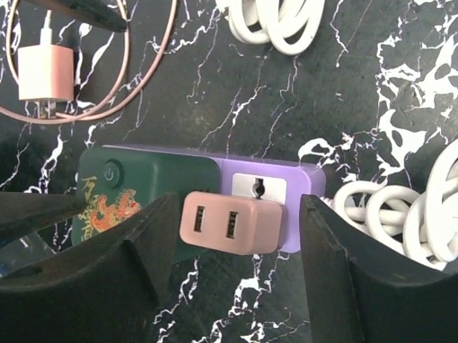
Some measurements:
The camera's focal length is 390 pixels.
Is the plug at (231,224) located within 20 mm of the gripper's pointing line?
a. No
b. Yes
a. No
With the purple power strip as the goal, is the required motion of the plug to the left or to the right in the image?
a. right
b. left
a. right
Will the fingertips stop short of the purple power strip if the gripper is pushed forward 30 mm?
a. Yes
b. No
a. Yes
